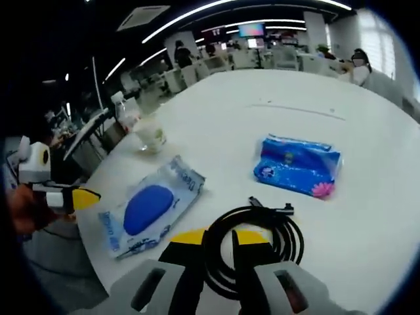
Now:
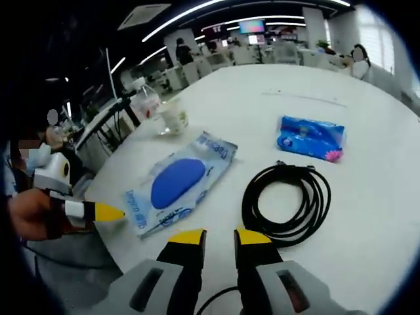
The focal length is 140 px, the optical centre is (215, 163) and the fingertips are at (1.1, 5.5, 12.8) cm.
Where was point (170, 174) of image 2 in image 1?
[141, 200]
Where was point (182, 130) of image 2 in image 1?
[160, 148]
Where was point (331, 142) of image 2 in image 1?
[321, 171]
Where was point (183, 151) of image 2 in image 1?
[154, 176]
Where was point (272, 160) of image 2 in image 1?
[245, 195]
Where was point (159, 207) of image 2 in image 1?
[130, 233]
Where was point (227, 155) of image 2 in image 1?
[194, 187]
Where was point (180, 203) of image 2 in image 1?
[147, 233]
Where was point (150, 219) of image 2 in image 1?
[122, 244]
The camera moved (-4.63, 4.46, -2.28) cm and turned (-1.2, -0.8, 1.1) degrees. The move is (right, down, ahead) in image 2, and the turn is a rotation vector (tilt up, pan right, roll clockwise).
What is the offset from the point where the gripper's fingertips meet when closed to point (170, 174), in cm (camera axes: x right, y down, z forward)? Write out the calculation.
In image 1: (141, 200)
Lens distortion: too large to triangulate
Depth by eye ≈ 24.1 cm
Right of the camera ≈ -8.2 cm
Down from the camera ≈ 2.0 cm
Offset = (right, down, depth) - fingertips = (-8.2, 2.0, 24.1) - (1.1, 5.5, 12.8) = (-9.3, -3.5, 11.3) cm
Between the fingers? no
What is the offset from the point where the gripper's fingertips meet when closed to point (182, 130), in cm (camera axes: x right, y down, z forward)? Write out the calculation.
In image 1: (160, 148)
Lens distortion: too large to triangulate
Depth by eye ≈ 33.7 cm
Right of the camera ≈ -8.3 cm
Down from the camera ≈ -8.2 cm
Offset = (right, down, depth) - fingertips = (-8.3, -8.2, 33.7) - (1.1, 5.5, 12.8) = (-9.4, -13.7, 20.9) cm
Between the fingers? no
